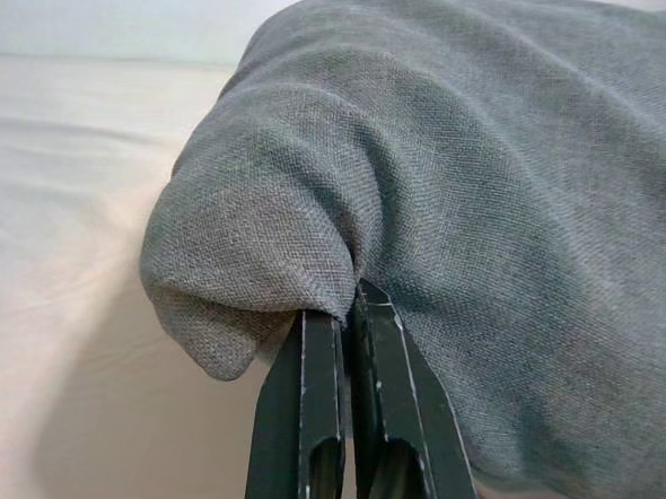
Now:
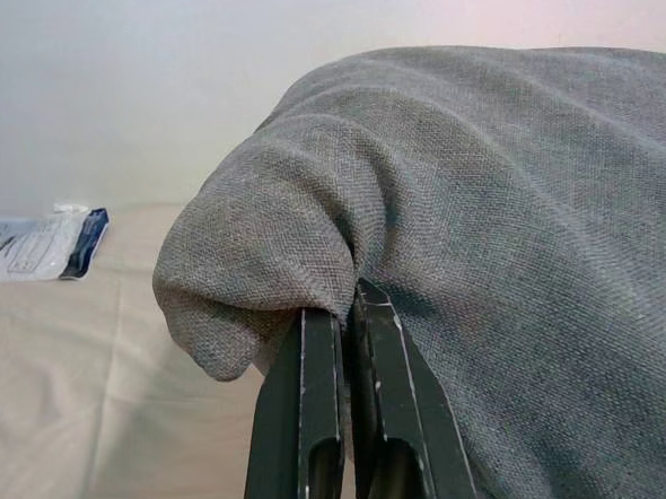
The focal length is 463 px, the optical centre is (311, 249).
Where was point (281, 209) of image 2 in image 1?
moved
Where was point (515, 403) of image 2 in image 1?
moved
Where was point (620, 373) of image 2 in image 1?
moved
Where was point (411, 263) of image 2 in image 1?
moved
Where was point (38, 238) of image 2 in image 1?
out of view
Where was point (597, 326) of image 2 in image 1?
moved
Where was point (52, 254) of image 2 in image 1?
out of view
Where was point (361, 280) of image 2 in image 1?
moved
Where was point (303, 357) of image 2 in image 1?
on the gripper
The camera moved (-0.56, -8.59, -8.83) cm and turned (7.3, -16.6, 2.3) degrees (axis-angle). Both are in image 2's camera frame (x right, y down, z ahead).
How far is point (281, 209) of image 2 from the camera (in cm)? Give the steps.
Same point in image 1: it moved, so can't triangulate
Depth ≈ 9.7 cm
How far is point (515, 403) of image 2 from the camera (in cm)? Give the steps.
Same point in image 1: it moved, so can't triangulate
Depth ≈ 9.1 cm
